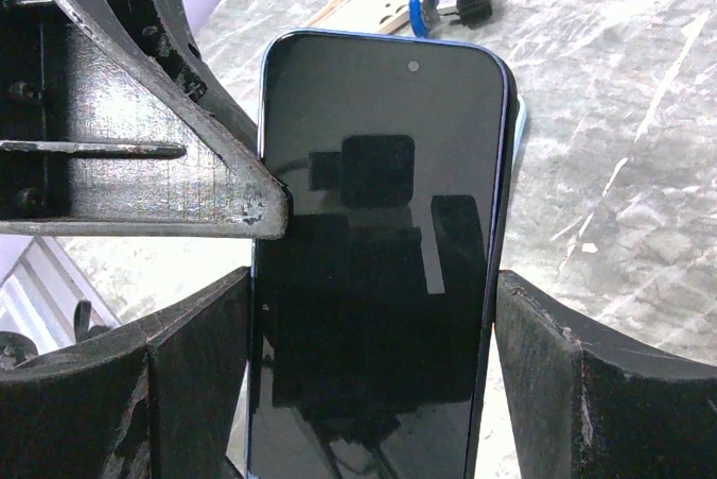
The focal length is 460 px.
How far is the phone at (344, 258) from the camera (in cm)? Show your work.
Actual span ~ 7.2 cm
Edge pixels: (253, 252), (497, 269)
Apparent span = sqrt((497 - 253)**2 + (269 - 252)**2) = 245 px
Depth = focal length * actual span / apparent span = 460 * 7.2 / 245 = 13.5 cm
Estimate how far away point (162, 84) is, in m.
0.125
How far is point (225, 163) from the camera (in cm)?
12.5
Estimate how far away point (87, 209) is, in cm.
13.2
